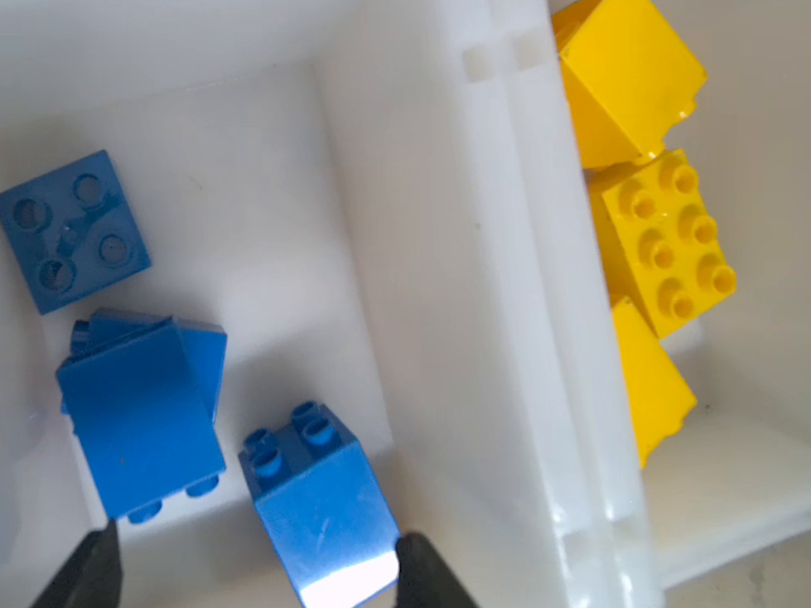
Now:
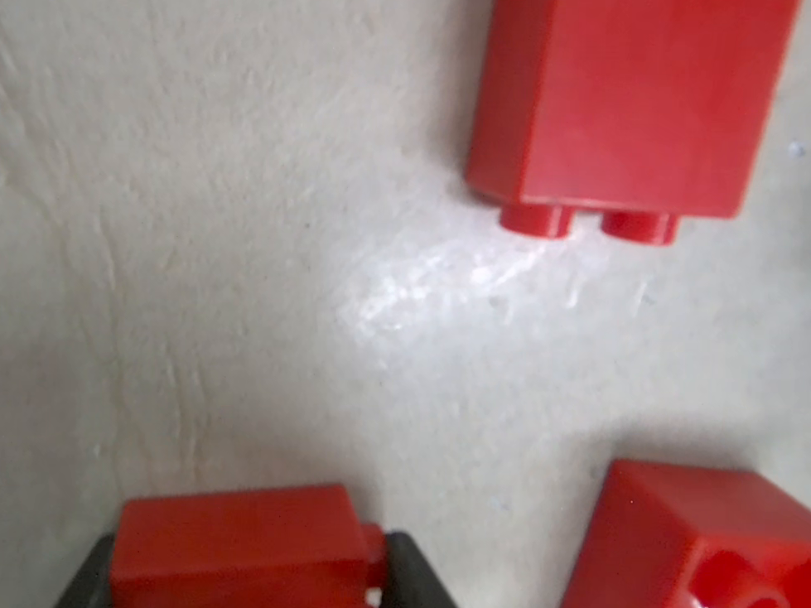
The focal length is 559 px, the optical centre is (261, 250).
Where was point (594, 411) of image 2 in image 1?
out of view
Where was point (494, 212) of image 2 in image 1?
out of view
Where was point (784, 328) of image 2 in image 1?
out of view
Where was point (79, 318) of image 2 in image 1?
out of view
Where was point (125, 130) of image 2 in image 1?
out of view
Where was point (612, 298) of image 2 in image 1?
out of view
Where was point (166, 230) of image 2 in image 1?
out of view
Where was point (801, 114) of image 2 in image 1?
out of view
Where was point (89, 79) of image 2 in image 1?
out of view
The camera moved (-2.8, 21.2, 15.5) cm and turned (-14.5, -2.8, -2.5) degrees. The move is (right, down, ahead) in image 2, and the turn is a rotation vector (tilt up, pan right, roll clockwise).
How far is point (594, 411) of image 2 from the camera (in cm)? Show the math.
Same point in image 1: out of view, so can't triangulate
Depth ~ 9.8 cm
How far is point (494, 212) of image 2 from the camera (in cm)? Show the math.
Same point in image 1: out of view, so can't triangulate
Depth ~ 8.7 cm
